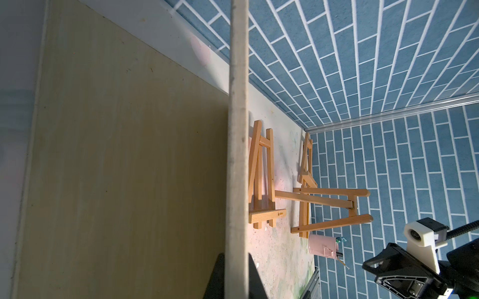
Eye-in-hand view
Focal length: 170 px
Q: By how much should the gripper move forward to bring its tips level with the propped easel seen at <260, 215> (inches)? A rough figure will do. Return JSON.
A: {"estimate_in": 9}
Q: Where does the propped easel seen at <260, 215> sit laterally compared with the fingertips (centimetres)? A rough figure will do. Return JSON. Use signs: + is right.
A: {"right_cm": 6}
